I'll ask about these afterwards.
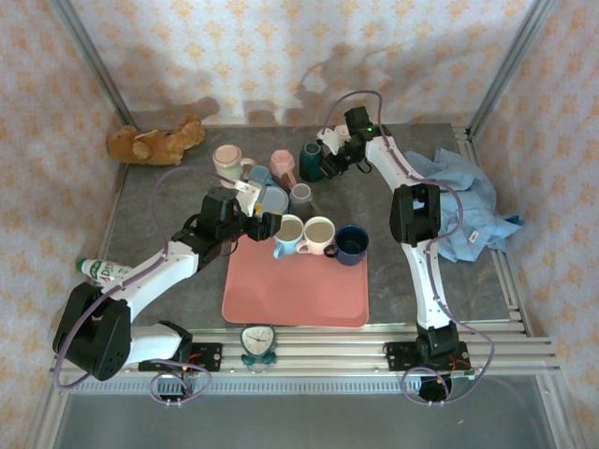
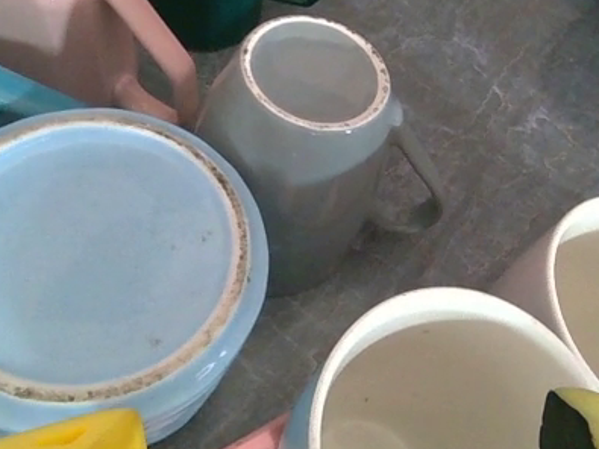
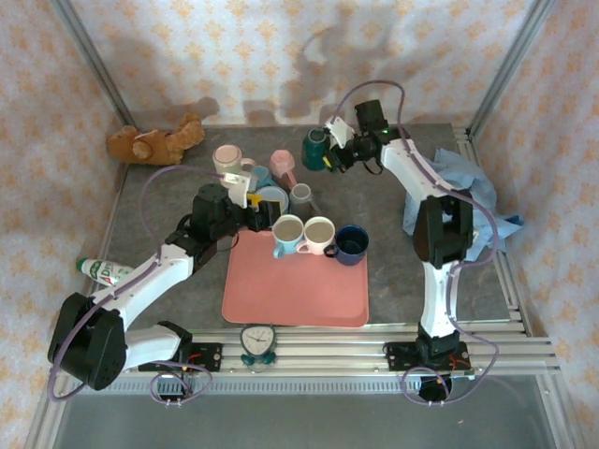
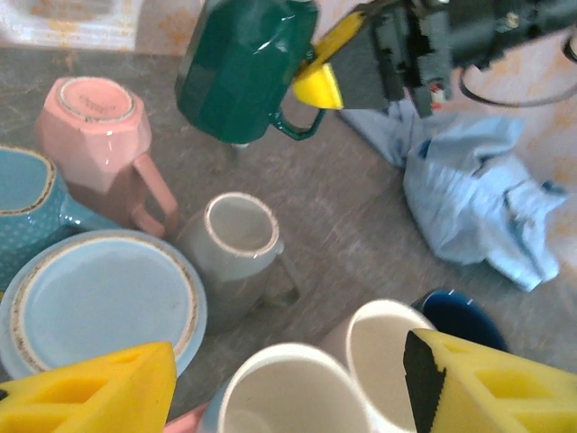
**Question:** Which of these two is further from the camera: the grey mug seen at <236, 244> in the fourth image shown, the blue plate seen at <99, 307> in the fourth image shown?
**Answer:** The grey mug

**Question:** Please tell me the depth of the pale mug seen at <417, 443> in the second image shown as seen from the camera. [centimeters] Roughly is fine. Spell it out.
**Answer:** Twenty-three centimetres

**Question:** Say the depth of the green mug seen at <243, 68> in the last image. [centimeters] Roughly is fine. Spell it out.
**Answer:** Twenty-four centimetres

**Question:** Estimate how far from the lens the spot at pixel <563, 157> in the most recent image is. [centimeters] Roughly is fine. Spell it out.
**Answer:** Sixty centimetres

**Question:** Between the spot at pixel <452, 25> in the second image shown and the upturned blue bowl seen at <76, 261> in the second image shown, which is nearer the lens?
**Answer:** The upturned blue bowl seen at <76, 261> in the second image shown

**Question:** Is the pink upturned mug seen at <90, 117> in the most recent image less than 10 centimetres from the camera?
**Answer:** Nope

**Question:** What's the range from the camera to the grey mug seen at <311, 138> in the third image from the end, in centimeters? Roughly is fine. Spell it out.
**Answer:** Nineteen centimetres

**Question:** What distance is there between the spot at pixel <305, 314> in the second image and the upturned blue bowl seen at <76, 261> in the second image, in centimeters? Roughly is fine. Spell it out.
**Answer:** Twelve centimetres

